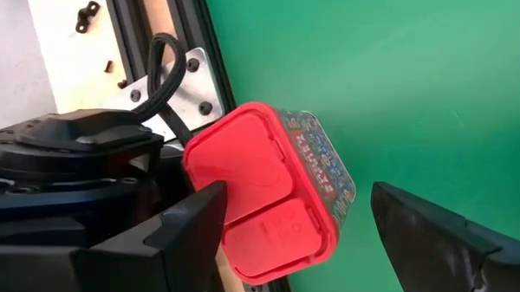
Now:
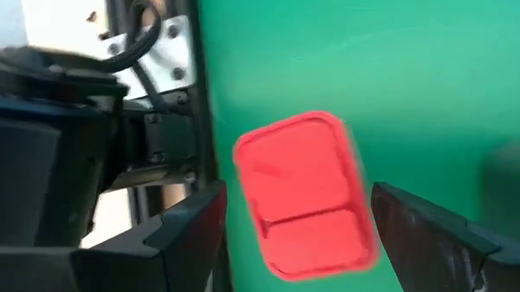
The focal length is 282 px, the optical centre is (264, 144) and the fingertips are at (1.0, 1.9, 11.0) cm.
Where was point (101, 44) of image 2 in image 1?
[122, 93]
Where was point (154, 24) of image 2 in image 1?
[177, 62]
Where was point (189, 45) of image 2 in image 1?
[212, 76]
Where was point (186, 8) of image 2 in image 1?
[201, 38]
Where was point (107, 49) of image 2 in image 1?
[128, 98]
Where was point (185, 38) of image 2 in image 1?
[207, 69]
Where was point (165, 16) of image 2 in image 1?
[183, 49]
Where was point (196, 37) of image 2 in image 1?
[218, 66]
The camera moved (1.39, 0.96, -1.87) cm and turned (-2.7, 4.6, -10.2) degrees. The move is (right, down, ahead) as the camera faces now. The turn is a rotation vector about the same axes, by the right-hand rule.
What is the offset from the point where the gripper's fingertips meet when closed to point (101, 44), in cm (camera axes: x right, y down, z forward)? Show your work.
Match in image 1: (122, 93)
Lens distortion: small
Corrected for the turn = (122, 93) rotated by (2.7, -4.6, 10.2) degrees = (104, 49)
Parallax in y = 49 - 44 = 5 px, too small to triangulate
Depth ≈ 22.5 cm
Right of the camera ≈ -13.2 cm
Down from the camera ≈ -8.1 cm
From the fingertips = (right, down, depth) - fingertips = (-13.2, -8.1, 22.5) - (1.0, 1.9, 11.0) = (-14.2, -10.0, 11.5) cm
Is that point where the fingertips would close? no
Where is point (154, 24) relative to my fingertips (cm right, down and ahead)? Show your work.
Match in image 1: (177, 62)
Lens distortion: small, but the shift is too small to rely on once the turn is undone
Depth ≈ 17.4 cm
Right of the camera = (x - centre x) × depth / focal length = (154 - 264) × 17.4 / 282 = -6.8 cm
Down from the camera = (y - centre y) × depth / focal length = (24 - 144) × 17.4 / 282 = -7.4 cm
From the fingertips = (right, down, depth) - fingertips = (-6.8, -7.4, 17.4) - (1.0, 1.9, 11.0) = (-7.8, -9.3, 6.4) cm
Is that point where the fingertips would close? no
